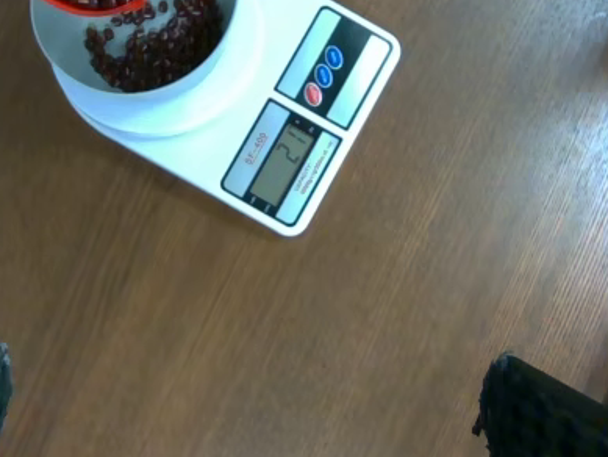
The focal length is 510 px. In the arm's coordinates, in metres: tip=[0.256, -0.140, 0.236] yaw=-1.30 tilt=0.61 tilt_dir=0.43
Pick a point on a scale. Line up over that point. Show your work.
Scale: at (250, 135)
Going straight down, the gripper lands at: (293, 306)
Error right in the picture: about -0.027 m
Error up in the picture: about 0.111 m
Picture right, in the arm's axes = (cos(yaw), sin(yaw)) = (cos(-1.30), sin(-1.30)) = (0.267, -0.964)
Picture up, in the arm's axes = (-sin(yaw), cos(yaw)) = (0.964, 0.267)
Move = error right * picture right + error up * picture up = -0.027 * (0.267, -0.964) + 0.111 * (0.964, 0.267) = (0.100, 0.056) m
Goal = tip + move = (0.256, -0.140) + (0.100, 0.056) = (0.356, -0.084) m
Distance to move = sqrt(0.100^2 + 0.056^2) = 0.115 m
Lined up already (within 0.02 m)? 0.115 >= 0.02, so no
